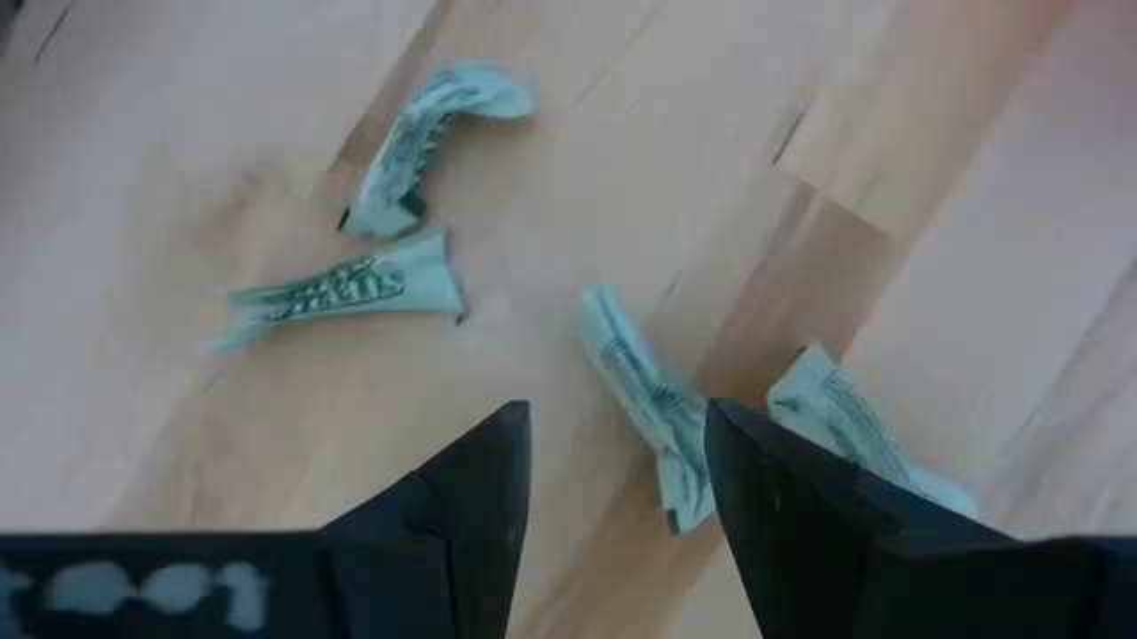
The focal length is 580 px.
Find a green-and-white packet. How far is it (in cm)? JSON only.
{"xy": [468, 87], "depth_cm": 13.6}
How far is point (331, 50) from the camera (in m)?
0.14
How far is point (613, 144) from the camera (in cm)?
14.1
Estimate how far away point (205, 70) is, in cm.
14.7
